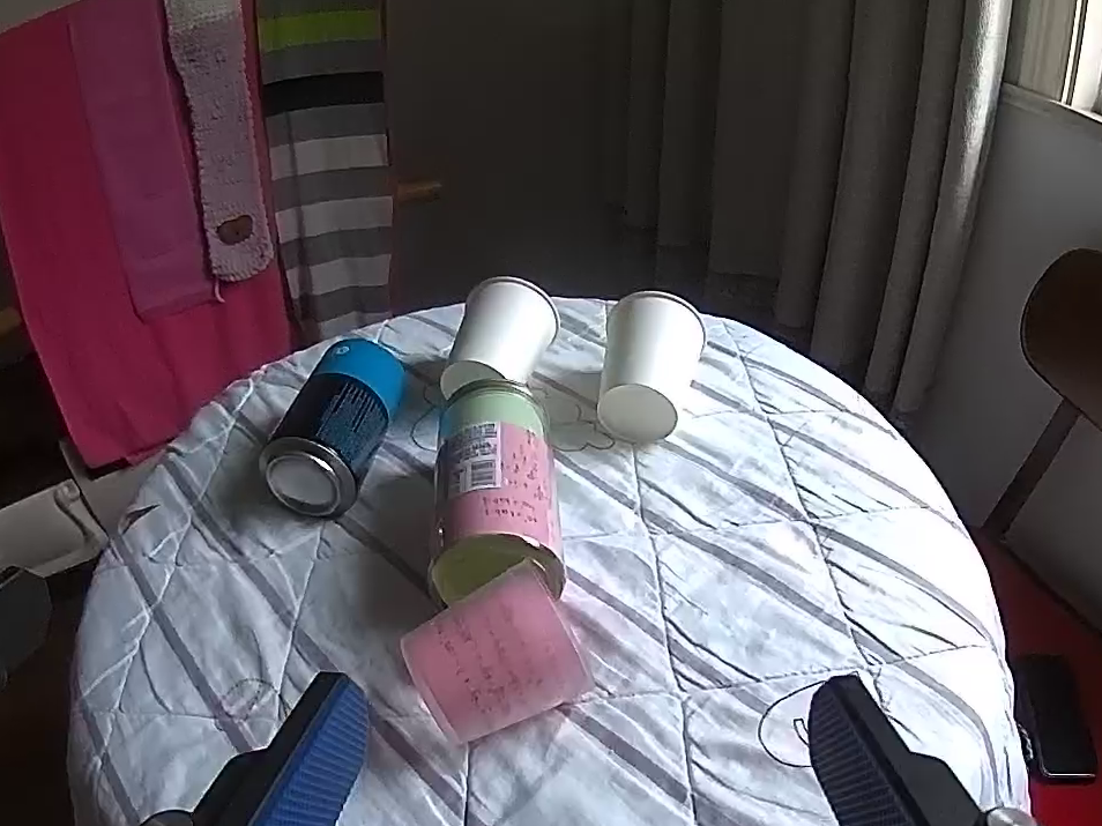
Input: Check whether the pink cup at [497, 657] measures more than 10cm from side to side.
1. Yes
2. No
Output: 2.
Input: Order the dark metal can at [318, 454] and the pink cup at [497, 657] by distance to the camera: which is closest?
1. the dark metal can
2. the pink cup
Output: 2.
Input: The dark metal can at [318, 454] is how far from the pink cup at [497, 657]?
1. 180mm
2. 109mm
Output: 1.
